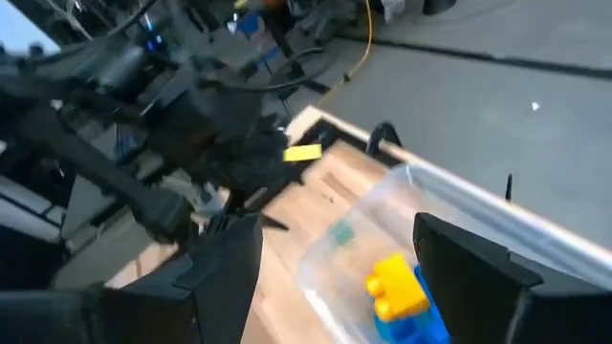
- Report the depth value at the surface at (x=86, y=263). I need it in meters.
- 2.515 meters.
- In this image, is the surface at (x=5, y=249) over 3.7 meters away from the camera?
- No.
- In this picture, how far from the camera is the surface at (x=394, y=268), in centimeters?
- 37.0 centimeters.
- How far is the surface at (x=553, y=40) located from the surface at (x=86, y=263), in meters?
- 3.645 meters.
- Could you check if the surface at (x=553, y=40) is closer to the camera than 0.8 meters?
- No.
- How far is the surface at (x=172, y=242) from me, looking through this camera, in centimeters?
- 55.9 centimeters.
